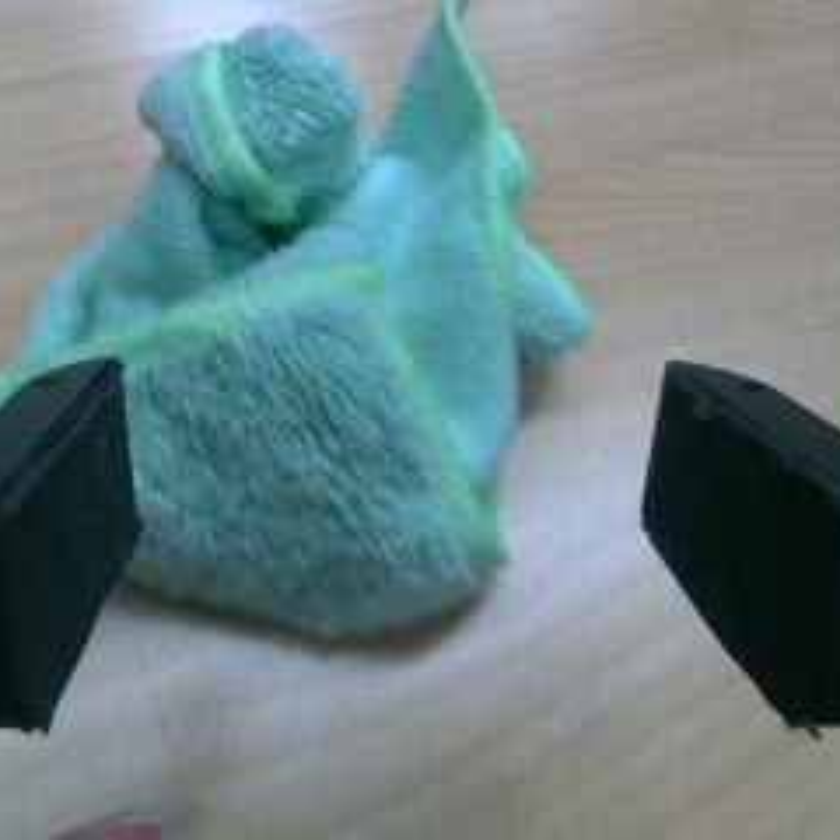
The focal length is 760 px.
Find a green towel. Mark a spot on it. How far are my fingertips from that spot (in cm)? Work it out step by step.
Where the fingertips would meet: at (410, 433), depth ≈ 11.2 cm
Green towel: at (320, 292), depth ≈ 13.4 cm
Forward = object depth − fingertip depth = 13.4 − 11.2 = 2.2 cm
Right of the fingertips ≈ -1.4 cm
Down from the fingertips ≈ -2.5 cm
Straight-line distance = √(forward² + right² + down²) = √(2.2² + (-1.4)² + (-2.5)²) = 3.6 cm
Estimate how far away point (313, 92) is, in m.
0.162
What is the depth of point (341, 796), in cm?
14.3
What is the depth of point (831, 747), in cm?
15.3
